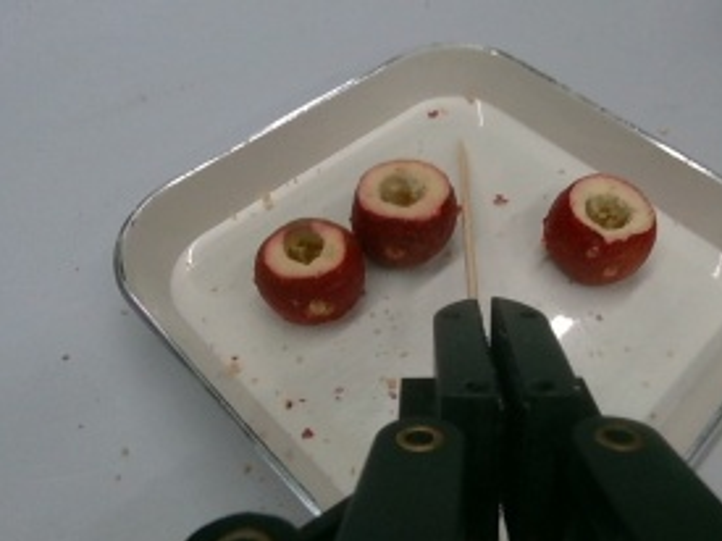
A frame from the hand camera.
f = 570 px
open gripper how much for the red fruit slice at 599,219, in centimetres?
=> Approximately 3.0cm.
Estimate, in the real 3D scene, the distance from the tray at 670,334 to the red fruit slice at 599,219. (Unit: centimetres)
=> I'd say 3.9cm.
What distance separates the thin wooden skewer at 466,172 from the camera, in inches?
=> About 7.6in from the camera.
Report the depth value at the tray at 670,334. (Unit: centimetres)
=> 16.1cm from the camera.
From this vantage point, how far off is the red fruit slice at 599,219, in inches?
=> About 6.5in from the camera.
